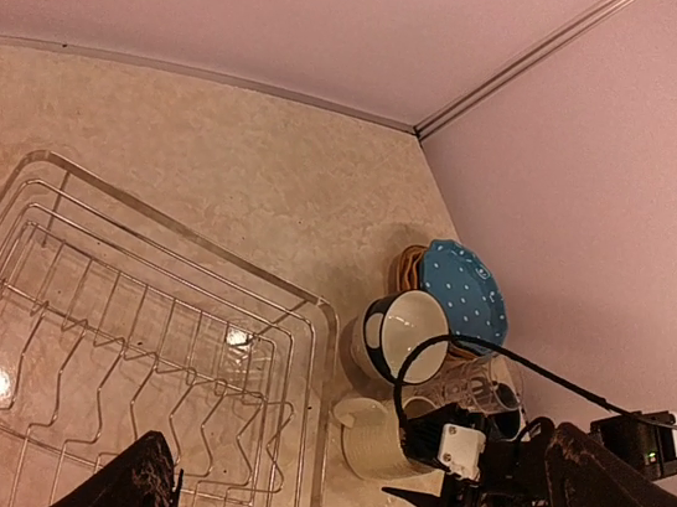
How do the spot at pixel (574,414) and the spot at pixel (149,475) compare, which is closer to the camera? -> The spot at pixel (149,475).
In terms of distance to the camera, which is greater: the spot at pixel (628,449) or the spot at pixel (611,122)? -> The spot at pixel (611,122).
Which of these two is further from the camera: the spot at pixel (656,428), the spot at pixel (238,172)? -> The spot at pixel (238,172).
How far is the spot at pixel (611,122) from the spot at pixel (574,414)? In cm, please. -> Around 60.5 centimeters.
Could you estimate how far the spot at pixel (336,202) is from the camera? In cm, please. -> Around 66.2 centimeters.
distance the spot at pixel (238,172) and the spot at pixel (656,428)
In cm, please. -> Around 55.2 centimeters.
